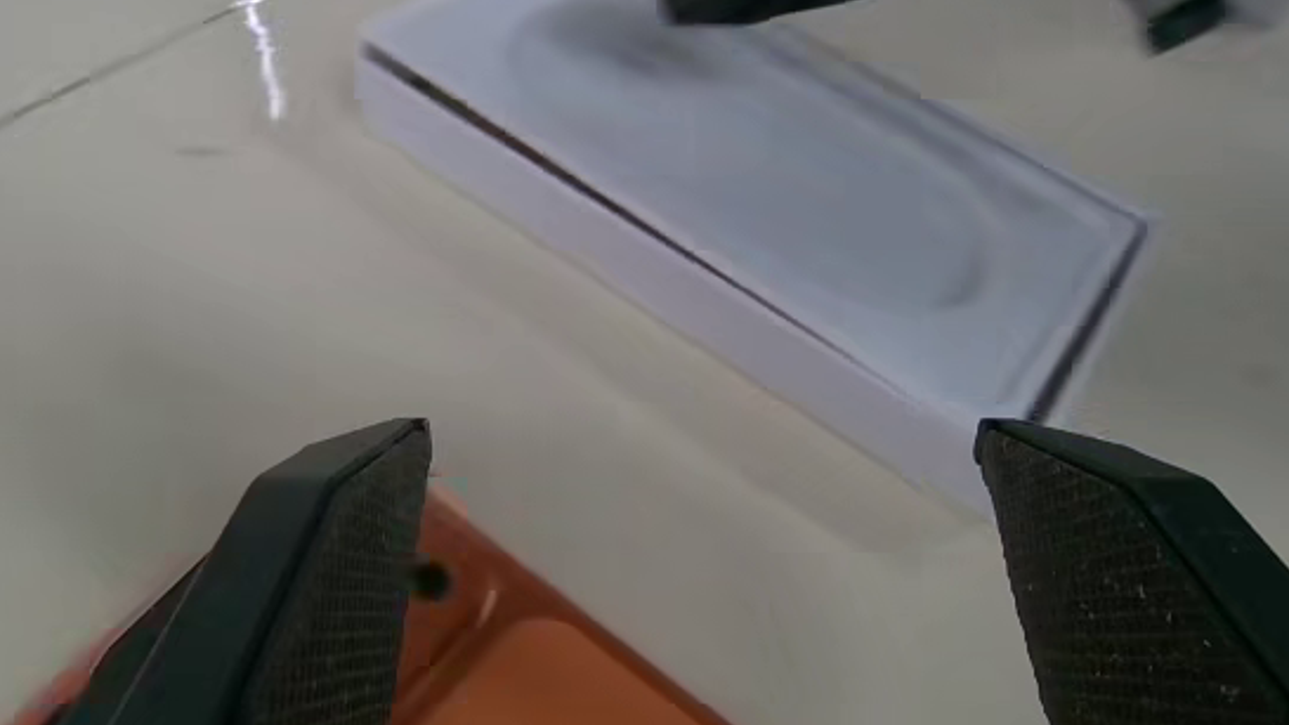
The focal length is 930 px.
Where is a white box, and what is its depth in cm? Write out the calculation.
Location: (884, 263)
Opposite edges: (400, 12), (1083, 377)
Size in the image = √((1083 − 400)² + (377 − 12)²) = 774 px
Real size ≈ 17.0 cm
Depth = focal length × real size ÷ size in the image = 930 × 17.0 ÷ 774 = 20.4 cm
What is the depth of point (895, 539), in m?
0.174
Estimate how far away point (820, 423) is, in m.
0.189
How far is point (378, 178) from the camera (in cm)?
21.4
